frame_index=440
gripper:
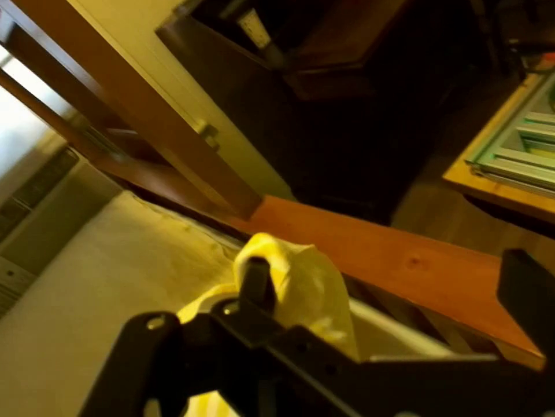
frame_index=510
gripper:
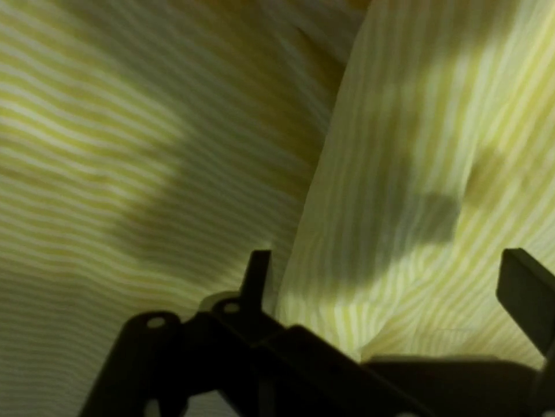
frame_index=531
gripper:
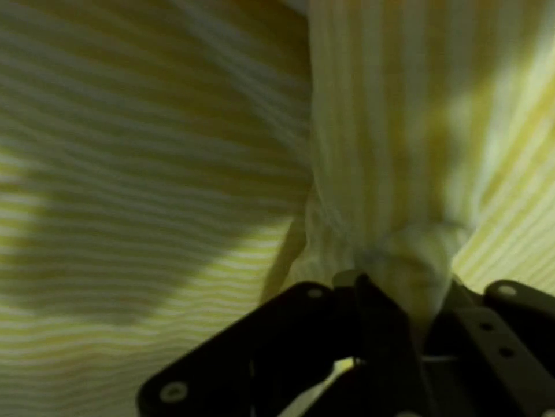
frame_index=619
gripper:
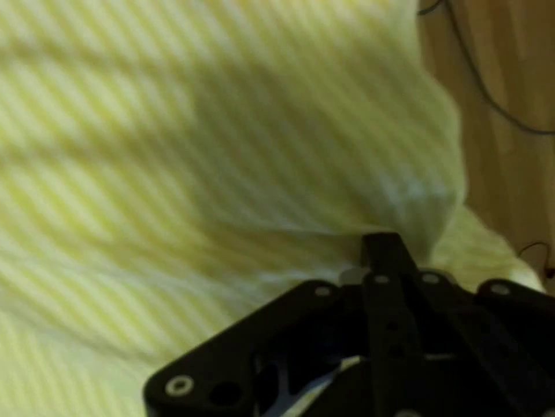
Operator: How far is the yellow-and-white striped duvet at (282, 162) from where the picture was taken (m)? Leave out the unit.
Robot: 0.17
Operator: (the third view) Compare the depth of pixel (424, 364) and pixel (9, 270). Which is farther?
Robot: pixel (9, 270)
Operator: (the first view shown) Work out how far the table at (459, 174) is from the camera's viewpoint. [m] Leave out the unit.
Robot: 0.64
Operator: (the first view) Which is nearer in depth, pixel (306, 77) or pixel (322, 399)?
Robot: pixel (322, 399)
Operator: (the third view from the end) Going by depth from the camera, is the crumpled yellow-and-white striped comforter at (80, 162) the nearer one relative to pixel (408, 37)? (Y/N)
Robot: N
